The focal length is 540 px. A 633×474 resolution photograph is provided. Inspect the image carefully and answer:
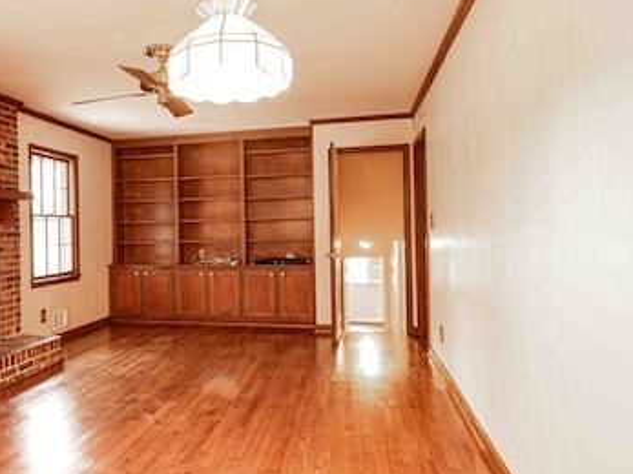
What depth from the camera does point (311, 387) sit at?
421 centimetres

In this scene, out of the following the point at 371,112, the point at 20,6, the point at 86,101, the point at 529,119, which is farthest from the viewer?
the point at 371,112

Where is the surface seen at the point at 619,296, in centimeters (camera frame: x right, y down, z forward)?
(77, 15, 156)

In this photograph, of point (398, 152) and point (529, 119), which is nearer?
point (529, 119)

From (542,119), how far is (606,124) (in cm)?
51

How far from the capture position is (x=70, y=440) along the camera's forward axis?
9.75ft

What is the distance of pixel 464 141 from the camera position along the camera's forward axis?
11.5ft

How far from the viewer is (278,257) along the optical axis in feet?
22.6

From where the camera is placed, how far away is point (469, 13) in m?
3.21

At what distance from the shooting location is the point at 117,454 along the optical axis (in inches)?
111

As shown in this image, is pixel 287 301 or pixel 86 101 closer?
pixel 86 101

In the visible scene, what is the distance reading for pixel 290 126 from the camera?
669 cm

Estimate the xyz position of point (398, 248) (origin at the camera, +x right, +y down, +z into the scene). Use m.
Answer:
(0.93, 0.14, 6.70)

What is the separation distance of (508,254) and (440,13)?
5.38 ft

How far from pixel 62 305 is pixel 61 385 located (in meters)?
1.96

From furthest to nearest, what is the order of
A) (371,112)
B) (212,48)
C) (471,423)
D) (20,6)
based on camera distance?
1. (371,112)
2. (471,423)
3. (20,6)
4. (212,48)

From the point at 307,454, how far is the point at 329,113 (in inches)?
158

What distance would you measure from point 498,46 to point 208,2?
4.86 feet

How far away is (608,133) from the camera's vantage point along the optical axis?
5.18ft

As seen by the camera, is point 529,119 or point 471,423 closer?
point 529,119

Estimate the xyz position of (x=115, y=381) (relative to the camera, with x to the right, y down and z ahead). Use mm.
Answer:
(-1621, 1170, 4186)

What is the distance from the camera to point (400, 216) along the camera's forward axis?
7.44m

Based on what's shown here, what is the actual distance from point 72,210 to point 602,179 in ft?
19.1
